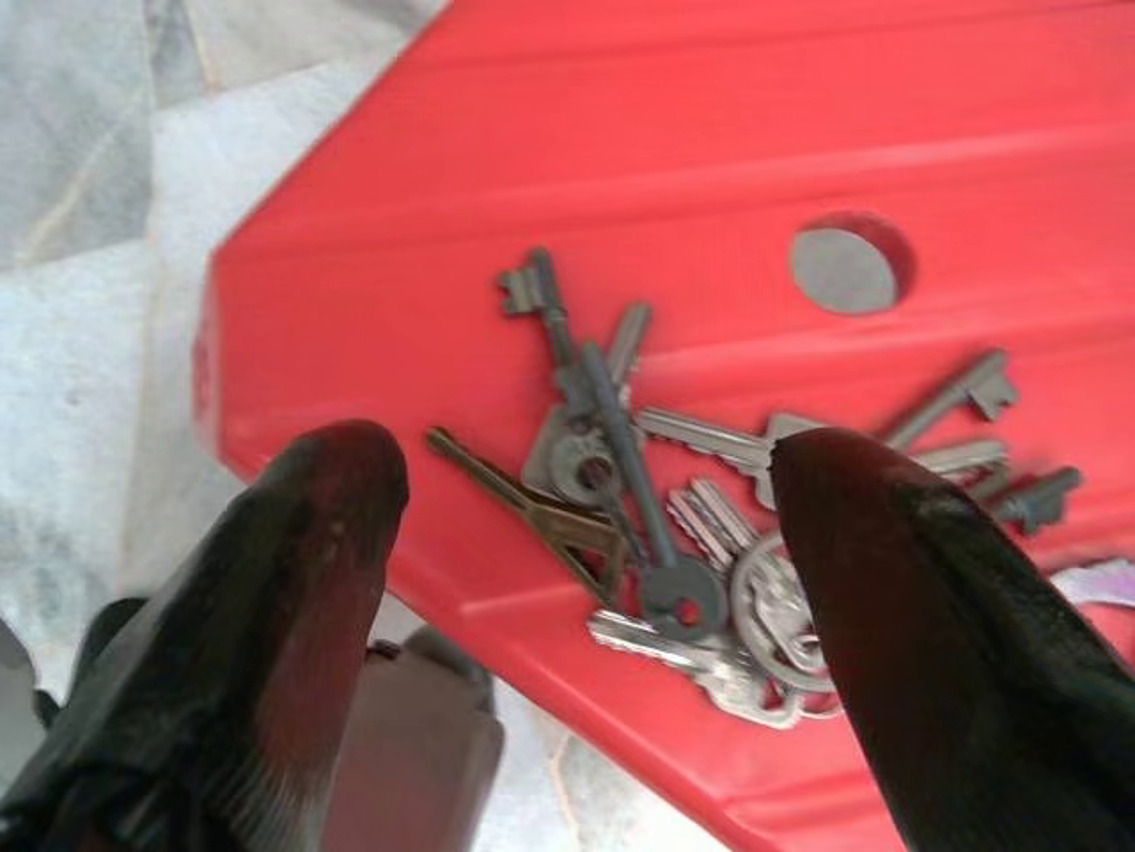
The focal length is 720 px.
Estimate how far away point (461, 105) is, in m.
0.189
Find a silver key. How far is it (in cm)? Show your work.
Pixel: (712, 664)
Edges: (608, 611), (800, 714)
Size in the image = √((800 − 608)² + (714 − 611)²) = 218 px
Real size ≈ 4.5 cm
Depth = focal length × real size ÷ size in the image = 720 × 4.5 ÷ 218 = 14.9 cm
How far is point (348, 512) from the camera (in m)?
0.077
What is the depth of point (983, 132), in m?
0.191
